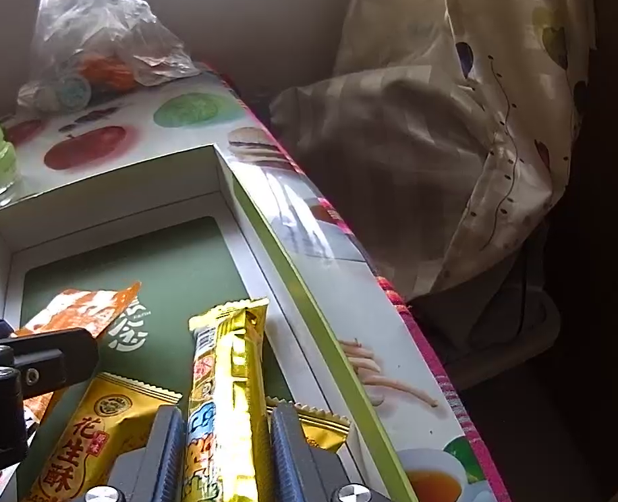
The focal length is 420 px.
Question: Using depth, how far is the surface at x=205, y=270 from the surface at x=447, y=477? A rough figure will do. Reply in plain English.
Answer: Roughly 6 inches.

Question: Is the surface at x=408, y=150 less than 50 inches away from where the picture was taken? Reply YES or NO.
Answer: YES

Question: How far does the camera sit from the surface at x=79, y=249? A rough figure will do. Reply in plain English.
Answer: 9 inches or so.

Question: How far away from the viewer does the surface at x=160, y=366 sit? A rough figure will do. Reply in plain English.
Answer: Around 6 inches.

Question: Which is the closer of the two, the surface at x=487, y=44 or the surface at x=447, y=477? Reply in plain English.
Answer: The surface at x=447, y=477 is nearer.

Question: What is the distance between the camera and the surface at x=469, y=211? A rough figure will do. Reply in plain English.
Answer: Approximately 19 inches.

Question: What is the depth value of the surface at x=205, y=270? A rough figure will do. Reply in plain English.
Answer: Roughly 8 inches from the viewpoint.

